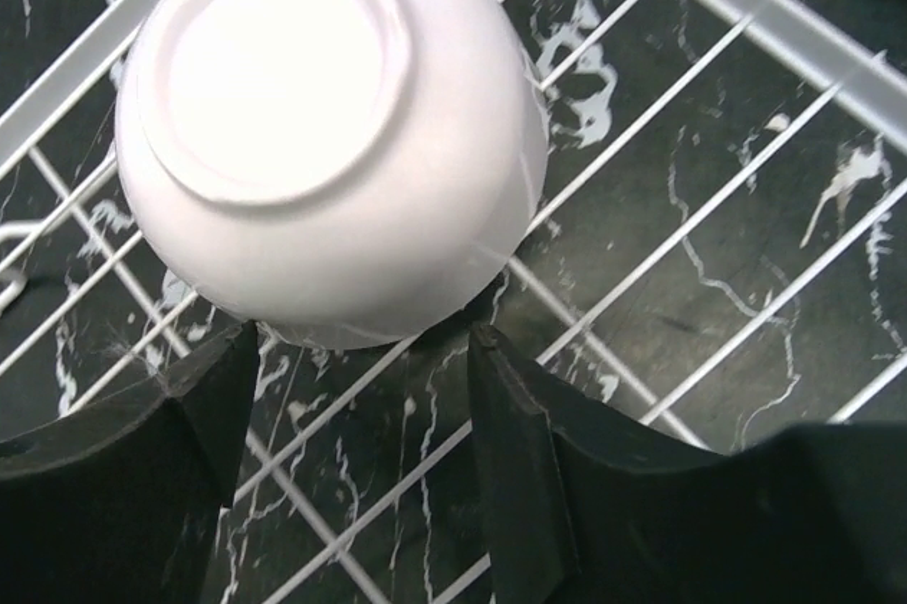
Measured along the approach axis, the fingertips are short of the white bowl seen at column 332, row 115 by 0.6 centimeters.
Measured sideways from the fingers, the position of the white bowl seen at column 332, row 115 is 0.2 centimeters left.
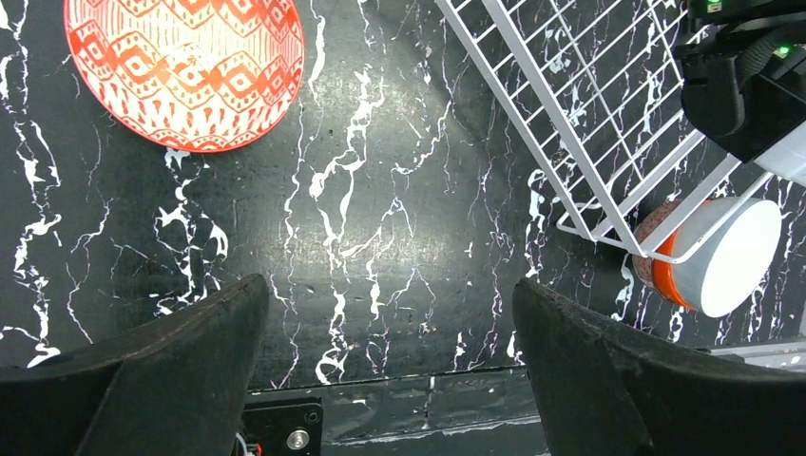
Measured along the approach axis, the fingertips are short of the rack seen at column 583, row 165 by 14.7 centimeters.
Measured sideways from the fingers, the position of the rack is 14.0 centimeters right.
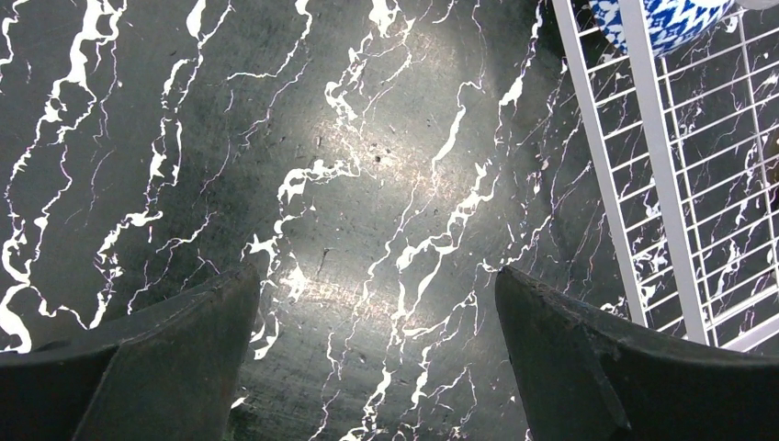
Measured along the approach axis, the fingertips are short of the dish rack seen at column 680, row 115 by 23.8 centimeters.
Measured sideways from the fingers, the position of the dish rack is 28.7 centimeters right.
